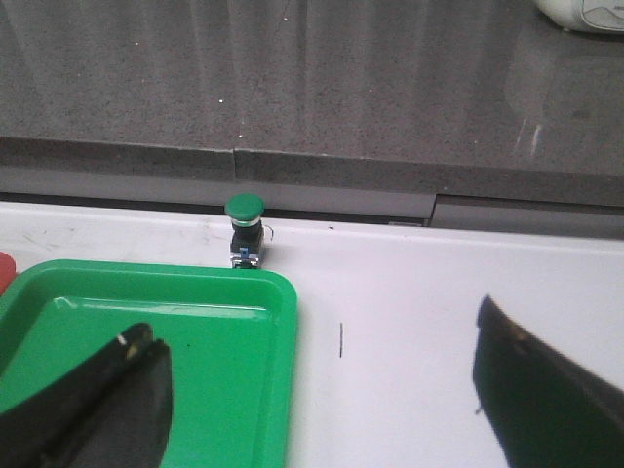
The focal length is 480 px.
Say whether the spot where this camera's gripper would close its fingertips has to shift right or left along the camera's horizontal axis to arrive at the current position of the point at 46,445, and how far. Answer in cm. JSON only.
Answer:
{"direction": "left", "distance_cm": 4.0}

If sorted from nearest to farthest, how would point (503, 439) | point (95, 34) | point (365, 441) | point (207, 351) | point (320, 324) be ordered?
point (503, 439), point (365, 441), point (207, 351), point (320, 324), point (95, 34)

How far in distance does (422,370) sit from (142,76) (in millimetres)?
498

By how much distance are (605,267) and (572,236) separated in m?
0.054

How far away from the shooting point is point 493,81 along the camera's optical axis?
66.2 cm

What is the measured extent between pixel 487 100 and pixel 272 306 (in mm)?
387

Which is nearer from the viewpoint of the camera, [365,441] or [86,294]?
[365,441]

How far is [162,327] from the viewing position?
1.455 feet

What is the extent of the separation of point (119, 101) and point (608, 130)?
0.580m

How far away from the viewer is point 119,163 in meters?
0.527

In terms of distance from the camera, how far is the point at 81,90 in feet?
1.963

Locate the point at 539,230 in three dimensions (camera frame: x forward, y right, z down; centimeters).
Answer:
(56.6, 27.0, 0.9)

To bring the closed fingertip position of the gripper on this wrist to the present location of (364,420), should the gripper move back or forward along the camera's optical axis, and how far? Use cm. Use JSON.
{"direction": "forward", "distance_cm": 26.8}

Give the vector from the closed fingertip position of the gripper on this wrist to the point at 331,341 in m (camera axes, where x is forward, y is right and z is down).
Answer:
(0.324, 0.017, 0.077)

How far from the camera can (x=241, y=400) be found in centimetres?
39.1

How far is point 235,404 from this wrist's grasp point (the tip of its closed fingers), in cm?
30.2

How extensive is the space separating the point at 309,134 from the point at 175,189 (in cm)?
17.0

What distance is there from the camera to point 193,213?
1.897ft

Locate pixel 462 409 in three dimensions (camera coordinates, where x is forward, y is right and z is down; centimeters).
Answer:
(39.4, 12.5, 15.2)

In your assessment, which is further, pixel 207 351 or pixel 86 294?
pixel 86 294

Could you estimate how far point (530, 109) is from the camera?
0.602m

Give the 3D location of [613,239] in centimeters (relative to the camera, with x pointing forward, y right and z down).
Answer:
(56.5, 35.6, 1.9)

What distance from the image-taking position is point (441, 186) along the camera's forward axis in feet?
1.701

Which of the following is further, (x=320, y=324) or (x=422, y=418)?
(x=320, y=324)

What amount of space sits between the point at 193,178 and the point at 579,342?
1.381 feet

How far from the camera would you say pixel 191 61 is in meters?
0.674

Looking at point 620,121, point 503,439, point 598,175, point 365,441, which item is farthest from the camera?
point 620,121
